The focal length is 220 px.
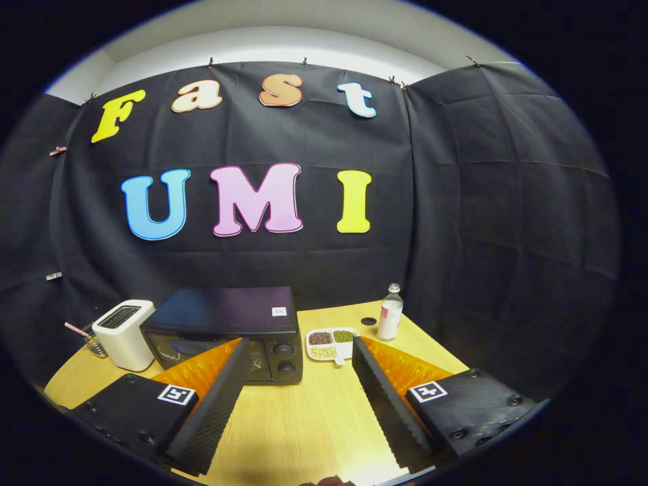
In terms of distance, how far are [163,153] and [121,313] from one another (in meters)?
0.750

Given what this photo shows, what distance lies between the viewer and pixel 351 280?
1.027 m

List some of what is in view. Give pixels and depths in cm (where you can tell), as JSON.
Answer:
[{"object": "oven", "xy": [225, 331], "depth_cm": 32.2}, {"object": "bottle", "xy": [391, 312], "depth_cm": 55.5}, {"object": "glass", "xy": [94, 344]}, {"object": "tray", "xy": [331, 342], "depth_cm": 53.9}, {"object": "toaster", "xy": [124, 334], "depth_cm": 30.0}]

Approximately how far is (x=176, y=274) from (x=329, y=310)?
64.0cm

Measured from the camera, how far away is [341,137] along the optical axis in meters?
0.945

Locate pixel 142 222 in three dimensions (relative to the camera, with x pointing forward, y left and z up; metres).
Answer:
(0.687, 0.742, 0.110)

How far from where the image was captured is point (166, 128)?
66.1 cm

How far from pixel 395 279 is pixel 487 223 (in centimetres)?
58.4

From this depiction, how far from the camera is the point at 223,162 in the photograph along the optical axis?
2.575 ft

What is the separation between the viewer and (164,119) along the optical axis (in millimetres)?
645

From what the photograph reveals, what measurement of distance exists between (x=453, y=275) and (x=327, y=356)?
763 millimetres

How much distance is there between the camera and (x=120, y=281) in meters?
0.651

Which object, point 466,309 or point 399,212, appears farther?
point 399,212

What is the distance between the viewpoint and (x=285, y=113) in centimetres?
84.0

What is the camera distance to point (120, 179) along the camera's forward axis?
61.7 centimetres

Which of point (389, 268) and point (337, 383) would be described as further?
point (389, 268)

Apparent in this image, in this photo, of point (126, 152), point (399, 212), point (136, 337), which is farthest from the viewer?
point (399, 212)

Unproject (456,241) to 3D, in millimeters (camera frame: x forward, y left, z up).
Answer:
(911, -628, 12)
